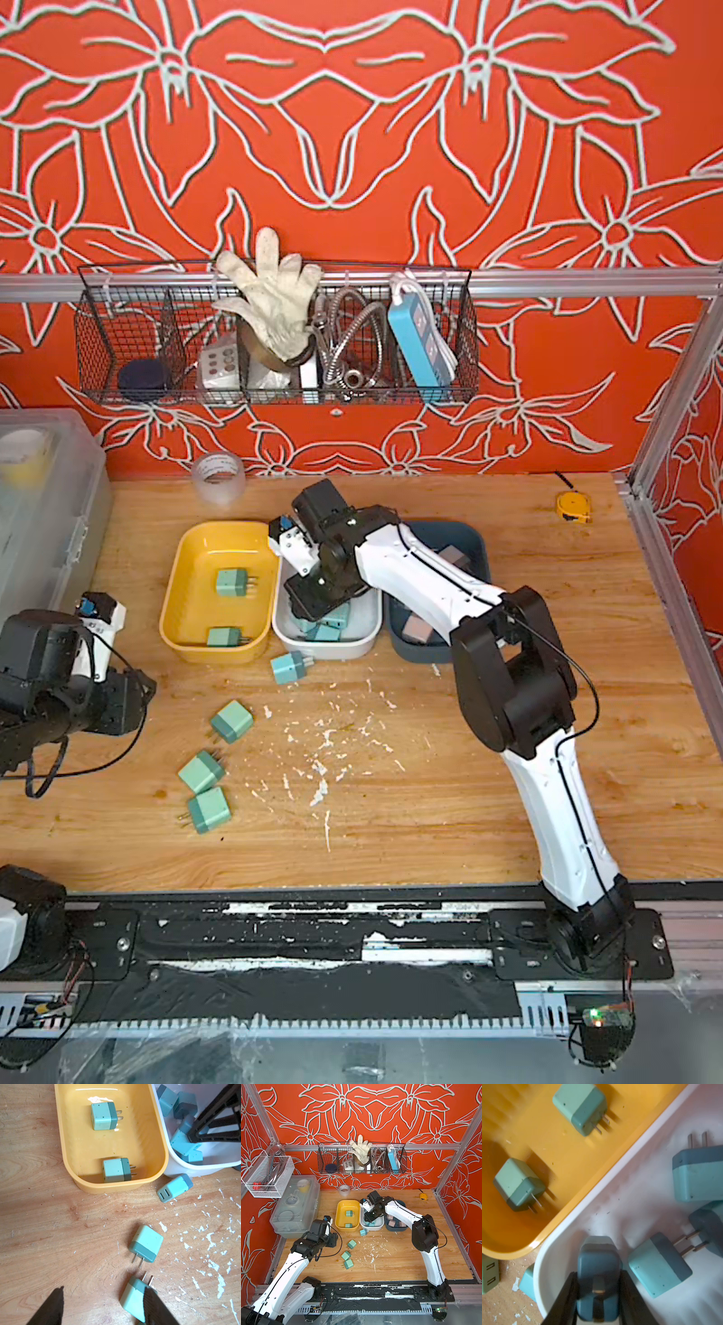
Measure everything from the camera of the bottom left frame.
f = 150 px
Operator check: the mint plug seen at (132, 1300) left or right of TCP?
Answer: right
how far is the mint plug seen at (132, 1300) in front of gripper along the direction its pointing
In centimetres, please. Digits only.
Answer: 7.5
